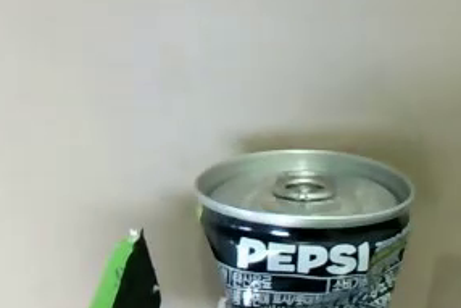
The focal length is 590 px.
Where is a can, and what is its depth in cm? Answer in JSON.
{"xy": [303, 305], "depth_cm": 12.7}
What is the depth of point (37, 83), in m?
0.167
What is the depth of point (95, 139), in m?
0.169
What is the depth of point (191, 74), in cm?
16.2
